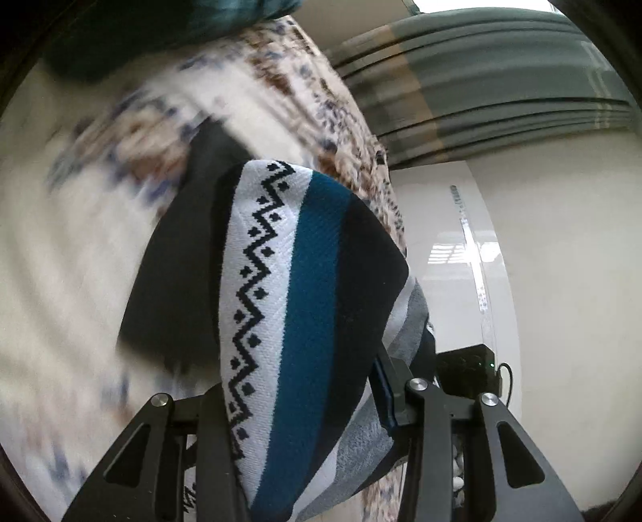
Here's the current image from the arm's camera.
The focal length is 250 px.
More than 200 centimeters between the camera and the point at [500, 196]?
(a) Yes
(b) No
b

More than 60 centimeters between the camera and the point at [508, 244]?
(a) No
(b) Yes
b

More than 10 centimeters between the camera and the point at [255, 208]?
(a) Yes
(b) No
b

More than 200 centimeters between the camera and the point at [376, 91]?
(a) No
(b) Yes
a

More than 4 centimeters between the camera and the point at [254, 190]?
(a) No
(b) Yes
b

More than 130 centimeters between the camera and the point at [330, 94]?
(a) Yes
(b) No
b

